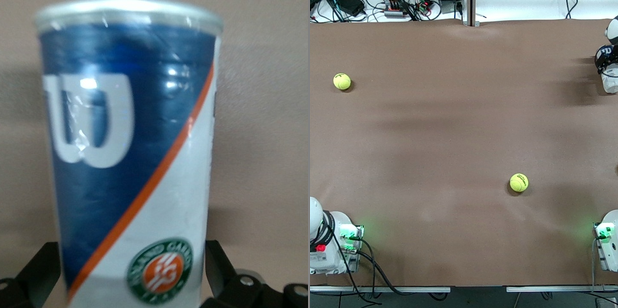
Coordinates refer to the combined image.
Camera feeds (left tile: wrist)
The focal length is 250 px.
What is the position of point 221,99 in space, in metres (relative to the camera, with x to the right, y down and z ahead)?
(0.040, -0.033, 0.148)

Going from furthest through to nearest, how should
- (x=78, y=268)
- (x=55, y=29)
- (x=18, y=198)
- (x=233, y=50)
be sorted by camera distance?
(x=18, y=198)
(x=233, y=50)
(x=78, y=268)
(x=55, y=29)

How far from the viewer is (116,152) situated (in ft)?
0.29

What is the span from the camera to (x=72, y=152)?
92 mm

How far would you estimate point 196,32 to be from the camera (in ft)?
0.28

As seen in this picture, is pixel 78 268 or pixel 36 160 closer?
pixel 78 268

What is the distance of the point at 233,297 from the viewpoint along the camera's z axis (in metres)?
0.09

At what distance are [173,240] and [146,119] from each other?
5.1 cm

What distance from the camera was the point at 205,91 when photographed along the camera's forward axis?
95 millimetres

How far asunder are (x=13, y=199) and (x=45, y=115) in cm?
6.3

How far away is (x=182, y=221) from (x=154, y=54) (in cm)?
6.5

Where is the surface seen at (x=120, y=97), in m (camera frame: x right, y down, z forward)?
(-0.011, -0.019, 0.084)

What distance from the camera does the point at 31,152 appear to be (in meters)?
0.16

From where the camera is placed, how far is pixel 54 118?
0.09 meters

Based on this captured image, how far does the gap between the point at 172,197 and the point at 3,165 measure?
122 mm

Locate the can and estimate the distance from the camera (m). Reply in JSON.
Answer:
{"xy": [135, 160], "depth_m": 0.089}

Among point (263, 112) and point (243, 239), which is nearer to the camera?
point (263, 112)

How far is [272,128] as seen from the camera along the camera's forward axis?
15.3 cm
